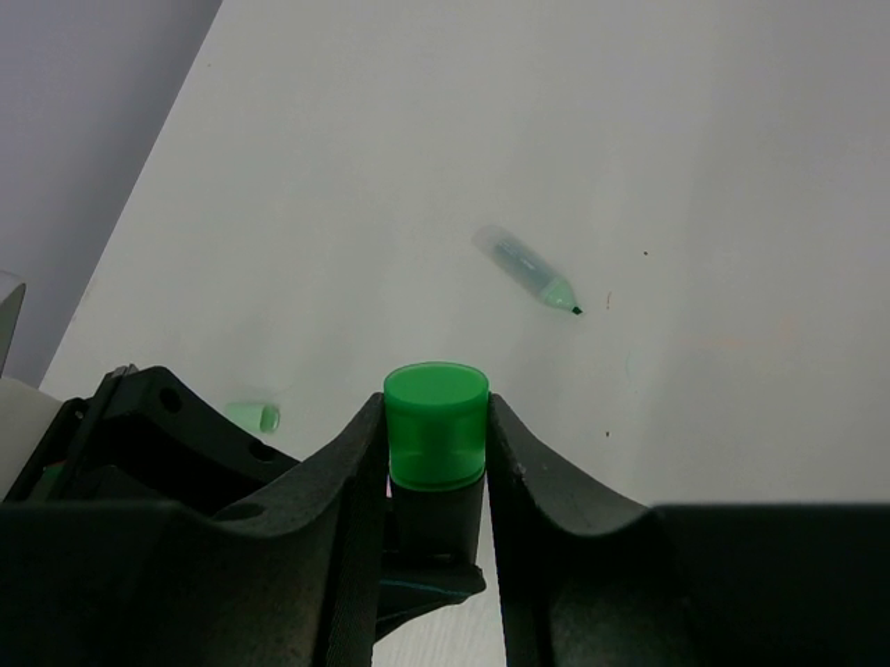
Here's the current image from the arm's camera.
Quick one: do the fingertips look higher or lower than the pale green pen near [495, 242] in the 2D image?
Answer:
lower
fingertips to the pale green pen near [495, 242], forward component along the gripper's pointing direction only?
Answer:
~26.0 cm
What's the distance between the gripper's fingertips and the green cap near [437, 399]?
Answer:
~1.5 cm
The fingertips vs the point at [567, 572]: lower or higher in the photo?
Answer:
higher
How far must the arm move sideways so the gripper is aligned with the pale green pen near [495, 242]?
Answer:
right by 4.7 cm
